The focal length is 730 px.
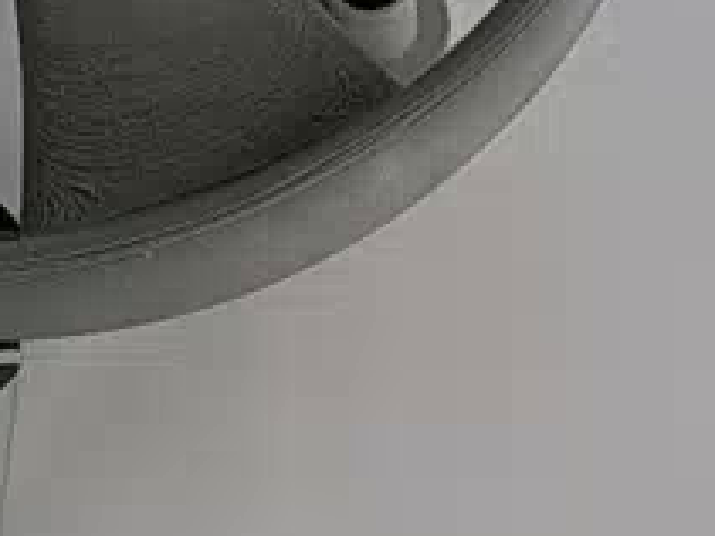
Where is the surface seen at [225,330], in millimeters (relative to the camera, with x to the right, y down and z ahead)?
(-72, 34, 393)

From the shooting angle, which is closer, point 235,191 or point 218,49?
point 235,191

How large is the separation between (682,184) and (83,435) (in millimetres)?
344

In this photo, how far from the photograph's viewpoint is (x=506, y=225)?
0.392 m

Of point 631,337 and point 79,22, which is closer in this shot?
point 79,22

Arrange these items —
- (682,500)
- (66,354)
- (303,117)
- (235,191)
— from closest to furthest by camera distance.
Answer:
(235,191) < (303,117) < (682,500) < (66,354)

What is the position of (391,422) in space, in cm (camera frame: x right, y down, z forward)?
(1.7, 8.0, 37.8)

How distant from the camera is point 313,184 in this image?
115 millimetres

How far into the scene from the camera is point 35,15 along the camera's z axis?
140mm

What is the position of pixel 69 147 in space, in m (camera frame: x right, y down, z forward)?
(-0.054, -0.023, 0.135)

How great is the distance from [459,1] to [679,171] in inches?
5.90

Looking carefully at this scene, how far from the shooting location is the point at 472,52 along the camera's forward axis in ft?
0.400

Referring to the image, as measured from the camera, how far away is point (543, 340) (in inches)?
14.97

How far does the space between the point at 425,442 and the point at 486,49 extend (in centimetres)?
28.3

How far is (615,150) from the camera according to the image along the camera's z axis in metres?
0.395

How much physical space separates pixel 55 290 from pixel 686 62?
1.247ft

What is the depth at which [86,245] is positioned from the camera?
0.108 m

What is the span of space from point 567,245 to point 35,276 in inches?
12.62

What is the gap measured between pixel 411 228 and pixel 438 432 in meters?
0.108

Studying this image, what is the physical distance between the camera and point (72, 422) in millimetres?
389

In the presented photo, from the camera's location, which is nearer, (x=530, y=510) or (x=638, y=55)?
(x=530, y=510)

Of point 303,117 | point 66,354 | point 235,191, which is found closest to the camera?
point 235,191

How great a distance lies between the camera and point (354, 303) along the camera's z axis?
39.0 centimetres
